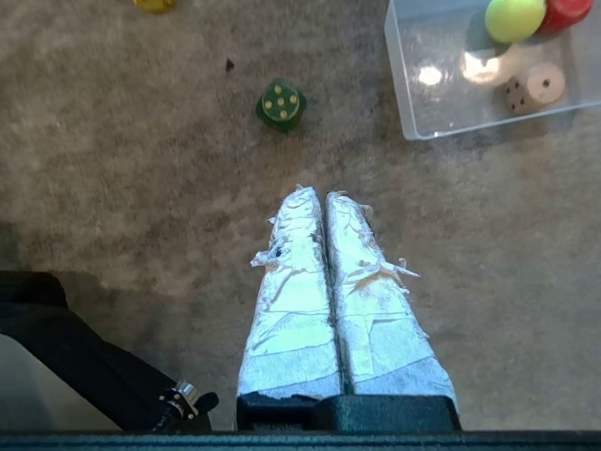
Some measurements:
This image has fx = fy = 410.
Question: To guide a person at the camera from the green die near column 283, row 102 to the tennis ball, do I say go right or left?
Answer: Right.

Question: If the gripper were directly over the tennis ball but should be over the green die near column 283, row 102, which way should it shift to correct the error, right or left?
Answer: Left.

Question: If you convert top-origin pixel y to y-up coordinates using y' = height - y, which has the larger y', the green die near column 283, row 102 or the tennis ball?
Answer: The tennis ball.

